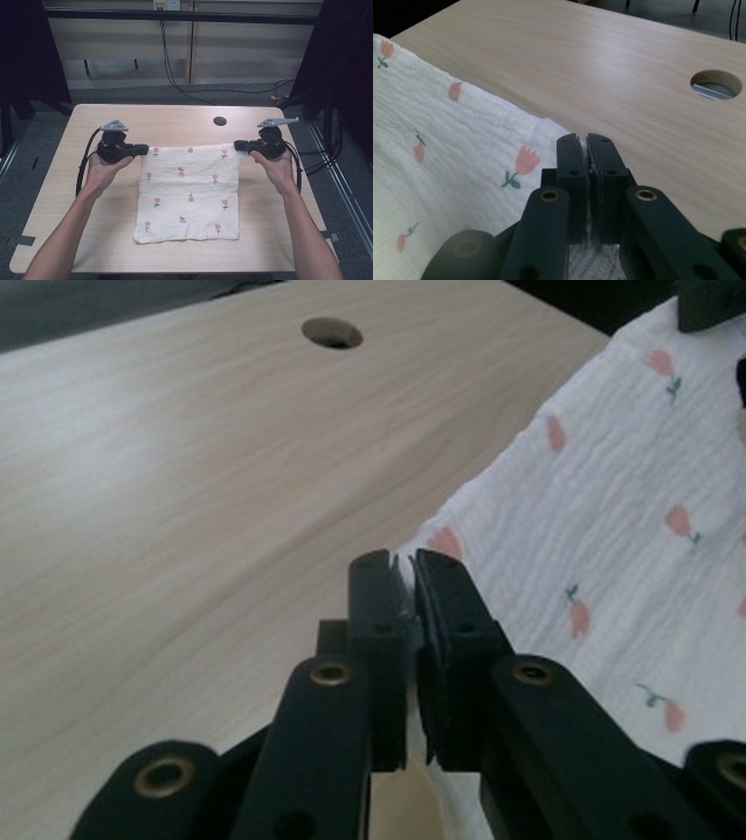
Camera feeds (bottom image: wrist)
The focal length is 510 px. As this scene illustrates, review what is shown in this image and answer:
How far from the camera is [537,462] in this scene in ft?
0.640

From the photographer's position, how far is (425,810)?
0.630 ft

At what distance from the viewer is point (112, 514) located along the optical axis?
0.246 metres

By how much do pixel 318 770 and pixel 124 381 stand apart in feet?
1.068

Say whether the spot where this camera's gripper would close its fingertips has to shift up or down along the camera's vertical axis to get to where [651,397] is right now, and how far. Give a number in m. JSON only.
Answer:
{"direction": "up", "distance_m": 0.084}

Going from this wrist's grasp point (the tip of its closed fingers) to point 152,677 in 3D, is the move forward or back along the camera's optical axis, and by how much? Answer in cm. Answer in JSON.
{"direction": "forward", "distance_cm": 8.7}

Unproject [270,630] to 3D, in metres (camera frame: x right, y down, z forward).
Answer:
(-0.046, 0.032, 0.225)

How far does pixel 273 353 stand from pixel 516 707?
354 millimetres

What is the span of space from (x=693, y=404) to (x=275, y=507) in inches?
8.57

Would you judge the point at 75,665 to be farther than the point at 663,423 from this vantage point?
No

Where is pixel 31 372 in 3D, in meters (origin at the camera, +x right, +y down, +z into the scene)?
(-0.208, -0.114, 0.298)

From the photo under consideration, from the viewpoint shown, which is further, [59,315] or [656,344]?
[59,315]

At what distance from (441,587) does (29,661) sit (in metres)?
0.184

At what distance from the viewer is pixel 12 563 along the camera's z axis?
218mm

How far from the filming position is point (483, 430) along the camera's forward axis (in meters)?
0.357

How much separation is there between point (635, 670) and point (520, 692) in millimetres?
211

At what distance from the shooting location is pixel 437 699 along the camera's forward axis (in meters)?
0.080

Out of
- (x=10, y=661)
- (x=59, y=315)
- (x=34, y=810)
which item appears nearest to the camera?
(x=34, y=810)

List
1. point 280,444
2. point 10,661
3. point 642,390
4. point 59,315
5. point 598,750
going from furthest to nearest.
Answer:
1. point 59,315
2. point 280,444
3. point 642,390
4. point 10,661
5. point 598,750

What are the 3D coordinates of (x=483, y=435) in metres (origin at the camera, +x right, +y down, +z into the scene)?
(0.076, -0.086, 0.352)

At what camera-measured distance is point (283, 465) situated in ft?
0.961

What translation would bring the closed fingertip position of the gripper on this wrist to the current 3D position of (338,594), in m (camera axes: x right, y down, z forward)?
(-0.022, 0.009, 0.132)

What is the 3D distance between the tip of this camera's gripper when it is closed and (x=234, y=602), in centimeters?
13.5

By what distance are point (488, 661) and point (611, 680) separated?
0.190m

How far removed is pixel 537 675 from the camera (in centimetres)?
7.2

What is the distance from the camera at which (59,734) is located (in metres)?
0.181
